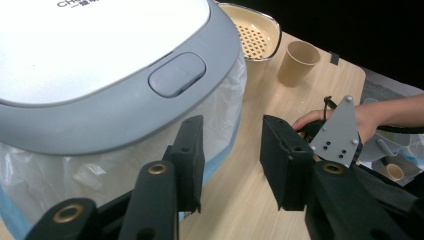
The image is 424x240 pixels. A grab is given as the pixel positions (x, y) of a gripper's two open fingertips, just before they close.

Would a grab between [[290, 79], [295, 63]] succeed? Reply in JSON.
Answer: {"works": true}

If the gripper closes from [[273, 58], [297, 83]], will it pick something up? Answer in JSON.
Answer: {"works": false, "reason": "slips"}

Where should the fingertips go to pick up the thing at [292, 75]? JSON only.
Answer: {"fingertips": [[279, 55], [308, 81]]}

